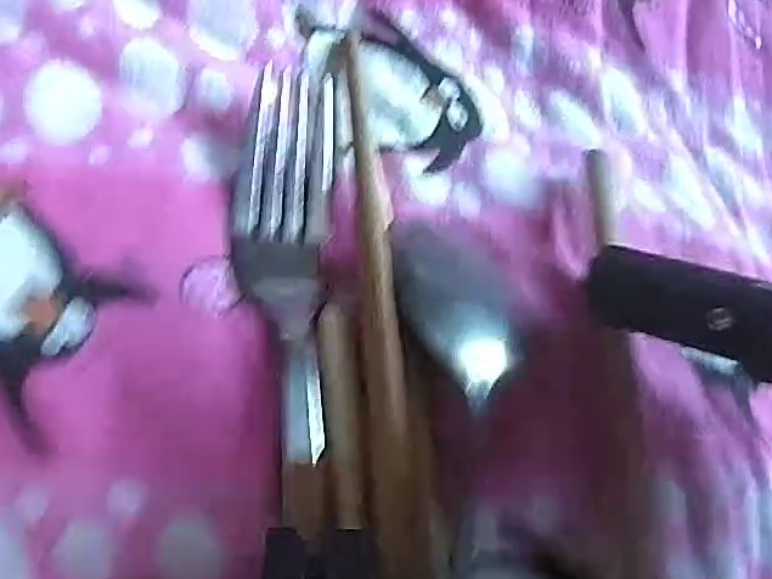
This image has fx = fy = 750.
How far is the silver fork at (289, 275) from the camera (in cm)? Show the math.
Real size ≈ 1.8 cm
Endpoints: (236, 274), (319, 277)
Size in the image = √((319 - 236)² + (277 - 274)²) = 83 px
Depth = focal length · real size / size in the image = 750 · 1.8 / 83 = 16.3 cm
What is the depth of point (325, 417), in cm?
15.0
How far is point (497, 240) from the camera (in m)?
0.188
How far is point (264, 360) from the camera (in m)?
0.154
